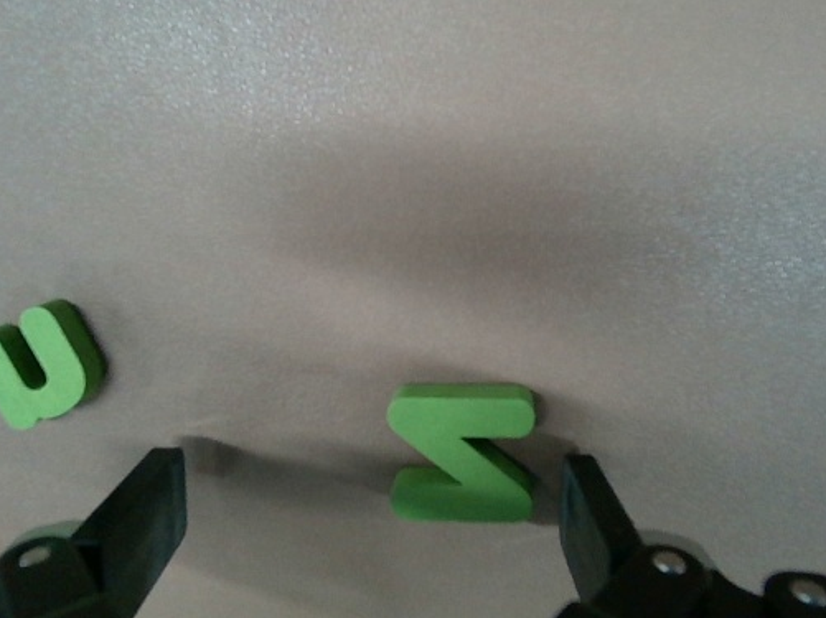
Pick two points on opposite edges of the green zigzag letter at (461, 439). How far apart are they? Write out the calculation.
Physical size ≈ 3.0 cm
Opposite edges: (461, 384), (461, 519)
Size in pixels = 519 - 384 = 135 px
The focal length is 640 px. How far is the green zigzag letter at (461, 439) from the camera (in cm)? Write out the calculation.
Distance from the camera = focal length × physical size / size in pixels = 640 × 3.0 / 135 = 14.2 cm
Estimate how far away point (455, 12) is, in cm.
13.2
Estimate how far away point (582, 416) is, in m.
0.14
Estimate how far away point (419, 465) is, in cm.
14.9
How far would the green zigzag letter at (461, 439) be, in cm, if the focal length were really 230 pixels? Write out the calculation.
Distance from the camera = focal length × physical size / size in pixels = 230 × 3.0 / 135 = 5.1 cm
